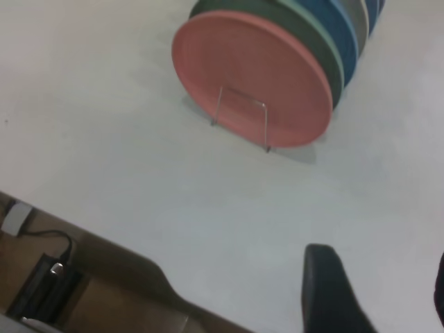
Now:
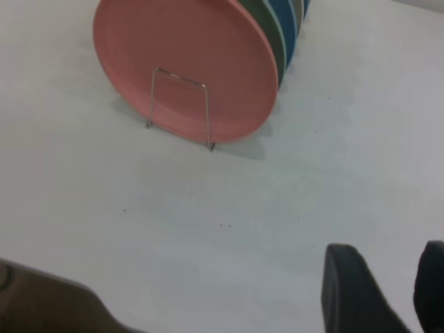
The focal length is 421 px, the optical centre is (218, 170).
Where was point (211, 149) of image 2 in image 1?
[267, 151]
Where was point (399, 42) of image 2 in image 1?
out of view
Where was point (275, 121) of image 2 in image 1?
[330, 126]
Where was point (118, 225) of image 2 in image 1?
[182, 214]
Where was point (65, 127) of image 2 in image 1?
[142, 121]
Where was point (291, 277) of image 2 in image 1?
hidden
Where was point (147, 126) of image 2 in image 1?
[212, 124]
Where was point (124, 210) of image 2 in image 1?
[188, 202]
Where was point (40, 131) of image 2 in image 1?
[122, 123]
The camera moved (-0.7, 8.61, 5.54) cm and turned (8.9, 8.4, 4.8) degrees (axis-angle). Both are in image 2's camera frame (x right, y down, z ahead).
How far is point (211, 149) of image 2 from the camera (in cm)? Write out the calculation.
In image 1: (267, 151)
Lens distortion: small
Without the rotation = (267, 151) rotated by (-8.9, -8.4, -4.8) degrees = (206, 215)
Parallax in y = 215 − 149 = 66 px
Pixels from centre = 215 − 170 = 45 px
Depth = (focal length × move down − pixels from centre × move ahead) ÷ parallax = (421 × 8.61 − 45 × 5.54) ÷ 66 = (3624.81 − 249.3) ÷ 66 = 3375.51 ÷ 66 = 51.1 cm
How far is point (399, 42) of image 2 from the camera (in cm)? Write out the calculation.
In image 1: out of view, so can't triangulate
Estimated depth ≈ 63.7 cm
